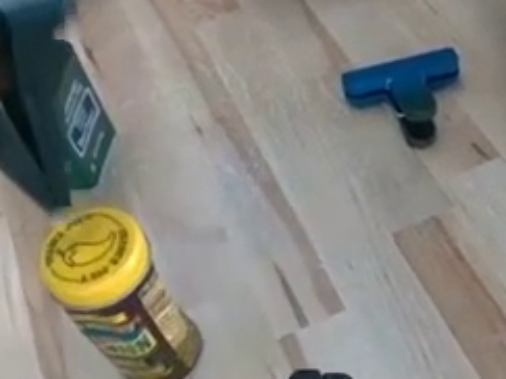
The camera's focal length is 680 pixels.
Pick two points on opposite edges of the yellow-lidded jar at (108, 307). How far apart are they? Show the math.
True size ≈ 4.4 cm
Edges: (79, 327), (157, 276)
Size in pixels = √((157 − 79)² + (327 − 276)²) = 93 px
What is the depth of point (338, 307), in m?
0.382
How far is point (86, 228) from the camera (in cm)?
30.1
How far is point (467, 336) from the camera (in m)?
0.360
